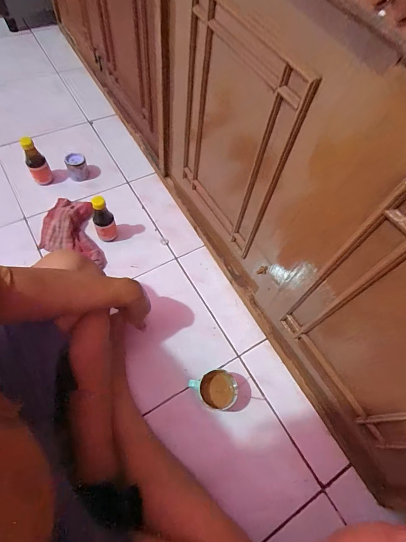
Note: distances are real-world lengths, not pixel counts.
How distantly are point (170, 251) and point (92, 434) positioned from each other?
0.483 meters

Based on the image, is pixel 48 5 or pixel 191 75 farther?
pixel 48 5

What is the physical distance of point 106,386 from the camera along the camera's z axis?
0.561 metres

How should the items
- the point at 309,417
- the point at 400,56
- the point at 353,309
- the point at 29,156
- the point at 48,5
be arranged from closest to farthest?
the point at 400,56 < the point at 353,309 < the point at 309,417 < the point at 29,156 < the point at 48,5

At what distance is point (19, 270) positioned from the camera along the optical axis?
0.484m

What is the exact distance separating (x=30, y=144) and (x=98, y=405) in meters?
0.740

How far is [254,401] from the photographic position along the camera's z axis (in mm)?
688

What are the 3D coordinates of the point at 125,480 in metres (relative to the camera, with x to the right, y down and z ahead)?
(-0.122, 0.331, 0.492)

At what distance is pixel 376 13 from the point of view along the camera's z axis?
0.273 metres

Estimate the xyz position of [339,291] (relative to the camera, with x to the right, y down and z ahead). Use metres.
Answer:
(0.205, 0.031, 0.469)

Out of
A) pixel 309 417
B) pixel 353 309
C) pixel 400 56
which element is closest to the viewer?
pixel 400 56

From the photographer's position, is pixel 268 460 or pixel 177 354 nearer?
pixel 268 460

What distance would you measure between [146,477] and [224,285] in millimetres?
463

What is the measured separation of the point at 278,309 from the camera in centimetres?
70.2

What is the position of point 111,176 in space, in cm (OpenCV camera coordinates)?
(-29.5, -30.6, 100.9)

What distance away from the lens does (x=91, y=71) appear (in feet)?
4.193

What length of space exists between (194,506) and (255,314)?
41.6 cm

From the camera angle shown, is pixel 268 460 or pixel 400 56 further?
pixel 268 460

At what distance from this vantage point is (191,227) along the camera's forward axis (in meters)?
0.909

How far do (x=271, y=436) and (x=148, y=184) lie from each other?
0.771 metres

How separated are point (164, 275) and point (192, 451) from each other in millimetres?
415

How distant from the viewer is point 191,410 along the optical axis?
0.670 m

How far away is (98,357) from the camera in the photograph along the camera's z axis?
56.7 centimetres
